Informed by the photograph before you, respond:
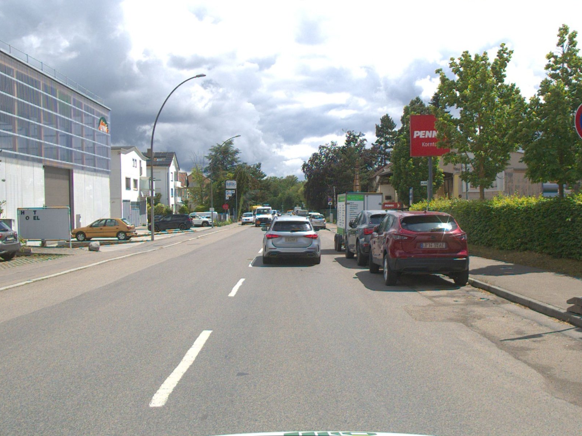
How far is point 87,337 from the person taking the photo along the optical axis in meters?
7.68

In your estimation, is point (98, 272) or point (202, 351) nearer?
point (202, 351)

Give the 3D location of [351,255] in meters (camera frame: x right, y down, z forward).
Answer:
(2.11, 1.26, 20.60)

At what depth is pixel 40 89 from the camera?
4516 centimetres

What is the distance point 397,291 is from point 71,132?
45.9 m

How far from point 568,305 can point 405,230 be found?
13.4ft

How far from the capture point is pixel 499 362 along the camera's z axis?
6.27 m

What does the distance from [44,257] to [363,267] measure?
44.3 feet

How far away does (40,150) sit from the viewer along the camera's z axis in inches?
1779

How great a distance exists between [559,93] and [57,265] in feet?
53.0

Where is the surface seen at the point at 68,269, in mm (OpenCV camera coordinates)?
(-7030, 1534, 18660)

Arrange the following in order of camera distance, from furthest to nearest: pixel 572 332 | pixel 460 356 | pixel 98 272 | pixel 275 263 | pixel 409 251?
1. pixel 275 263
2. pixel 98 272
3. pixel 409 251
4. pixel 572 332
5. pixel 460 356

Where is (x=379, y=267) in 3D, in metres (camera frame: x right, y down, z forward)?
(2.40, 1.27, 15.81)

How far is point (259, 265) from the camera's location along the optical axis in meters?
18.1

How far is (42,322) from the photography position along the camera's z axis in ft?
29.4

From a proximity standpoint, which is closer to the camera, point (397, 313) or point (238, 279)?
point (397, 313)

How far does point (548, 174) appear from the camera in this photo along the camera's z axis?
15.2 m

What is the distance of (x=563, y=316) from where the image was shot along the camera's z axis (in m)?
8.69

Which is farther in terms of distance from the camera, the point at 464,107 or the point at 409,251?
the point at 464,107

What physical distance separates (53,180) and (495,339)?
46.1 m

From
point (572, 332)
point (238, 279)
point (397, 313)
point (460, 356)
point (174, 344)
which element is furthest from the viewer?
point (238, 279)

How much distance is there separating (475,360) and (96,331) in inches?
194

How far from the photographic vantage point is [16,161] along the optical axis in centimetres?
4053
